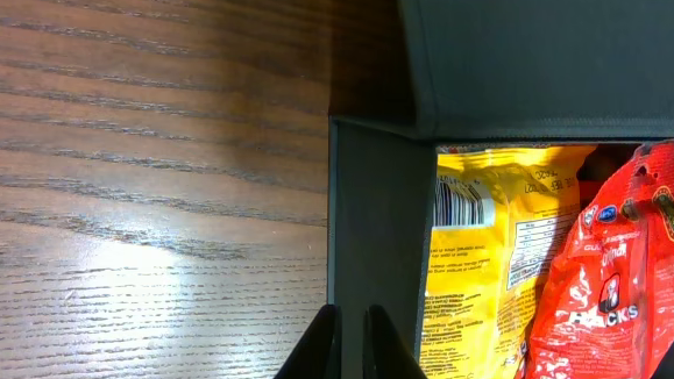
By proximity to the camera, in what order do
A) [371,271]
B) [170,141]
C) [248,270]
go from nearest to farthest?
[371,271] < [170,141] < [248,270]

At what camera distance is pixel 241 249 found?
0.165m

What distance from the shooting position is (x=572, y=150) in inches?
6.25

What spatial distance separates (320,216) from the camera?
0.558 ft

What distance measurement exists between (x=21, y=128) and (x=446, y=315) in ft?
0.549

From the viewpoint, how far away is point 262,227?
0.540 ft

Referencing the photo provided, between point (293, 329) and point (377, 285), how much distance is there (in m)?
0.077

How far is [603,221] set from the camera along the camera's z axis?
0.149 meters

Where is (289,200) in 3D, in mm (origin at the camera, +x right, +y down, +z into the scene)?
(-20, 5, 165)

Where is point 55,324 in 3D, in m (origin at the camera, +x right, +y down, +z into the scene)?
(-0.112, 0.054, 0.153)

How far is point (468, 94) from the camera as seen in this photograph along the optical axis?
0.086 metres

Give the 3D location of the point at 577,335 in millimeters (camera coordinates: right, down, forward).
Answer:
(104, 63, 158)

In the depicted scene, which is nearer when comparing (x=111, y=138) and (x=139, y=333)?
(x=111, y=138)

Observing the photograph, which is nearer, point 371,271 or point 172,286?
point 371,271

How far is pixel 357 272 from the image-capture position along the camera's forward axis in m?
0.141

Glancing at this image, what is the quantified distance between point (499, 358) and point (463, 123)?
4.95 inches

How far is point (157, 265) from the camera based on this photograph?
157 mm

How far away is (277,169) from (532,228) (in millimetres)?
107

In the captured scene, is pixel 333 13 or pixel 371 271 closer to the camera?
pixel 371 271

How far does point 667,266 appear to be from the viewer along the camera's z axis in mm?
168

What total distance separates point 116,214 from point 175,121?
43 millimetres

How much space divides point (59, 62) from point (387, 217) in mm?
123

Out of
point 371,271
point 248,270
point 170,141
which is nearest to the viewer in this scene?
point 371,271
